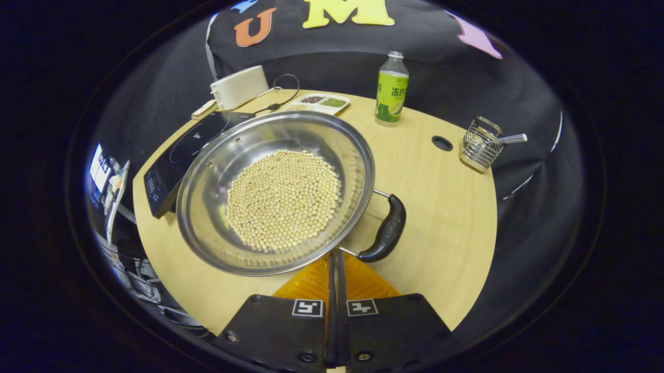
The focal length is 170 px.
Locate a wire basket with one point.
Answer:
[479, 145]

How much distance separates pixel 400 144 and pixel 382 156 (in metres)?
0.065

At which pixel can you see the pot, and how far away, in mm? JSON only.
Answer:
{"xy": [275, 191], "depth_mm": 229}

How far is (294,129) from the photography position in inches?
9.69

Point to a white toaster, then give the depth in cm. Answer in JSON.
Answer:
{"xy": [236, 88], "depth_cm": 41.1}

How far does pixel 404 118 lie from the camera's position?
38.5cm

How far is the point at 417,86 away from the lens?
40.7 centimetres

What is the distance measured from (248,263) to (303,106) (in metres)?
0.436

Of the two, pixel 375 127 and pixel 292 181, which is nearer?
pixel 292 181

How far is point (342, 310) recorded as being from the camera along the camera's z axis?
6.5cm

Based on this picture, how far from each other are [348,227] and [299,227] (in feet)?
0.302

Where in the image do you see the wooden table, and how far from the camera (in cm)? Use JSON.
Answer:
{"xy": [446, 217], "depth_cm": 21.5}

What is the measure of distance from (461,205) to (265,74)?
2.950ft

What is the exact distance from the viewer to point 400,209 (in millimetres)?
148

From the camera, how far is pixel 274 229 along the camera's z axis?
199mm

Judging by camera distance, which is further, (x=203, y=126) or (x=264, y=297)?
(x=203, y=126)

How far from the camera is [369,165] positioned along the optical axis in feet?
0.534

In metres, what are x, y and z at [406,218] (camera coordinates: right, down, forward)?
(0.106, 0.046, 0.221)

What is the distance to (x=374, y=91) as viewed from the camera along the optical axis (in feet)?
1.636

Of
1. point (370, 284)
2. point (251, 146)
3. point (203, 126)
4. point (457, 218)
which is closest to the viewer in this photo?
point (370, 284)

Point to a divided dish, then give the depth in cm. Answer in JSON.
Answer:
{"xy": [316, 102], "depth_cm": 41.9}

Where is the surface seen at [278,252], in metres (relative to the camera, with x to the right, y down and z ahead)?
(-0.064, 0.081, 0.175)

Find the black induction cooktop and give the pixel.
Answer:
[179,155]
